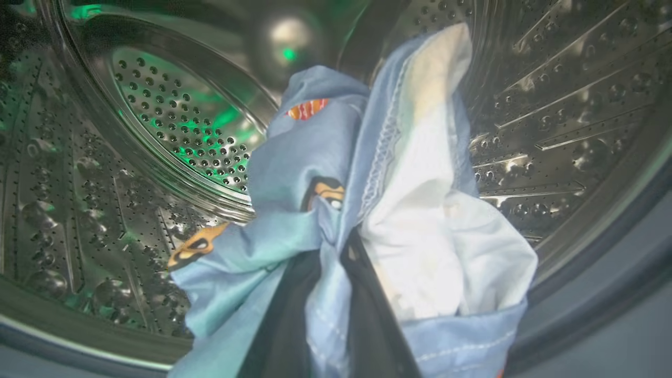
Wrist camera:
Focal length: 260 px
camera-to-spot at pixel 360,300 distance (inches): 2.6
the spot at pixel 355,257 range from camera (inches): 3.0
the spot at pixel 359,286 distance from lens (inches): 2.7
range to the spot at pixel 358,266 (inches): 2.9
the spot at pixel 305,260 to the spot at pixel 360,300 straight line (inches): 0.8
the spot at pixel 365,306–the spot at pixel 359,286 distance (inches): 0.2
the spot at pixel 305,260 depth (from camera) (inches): 3.1
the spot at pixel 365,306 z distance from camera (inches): 2.5
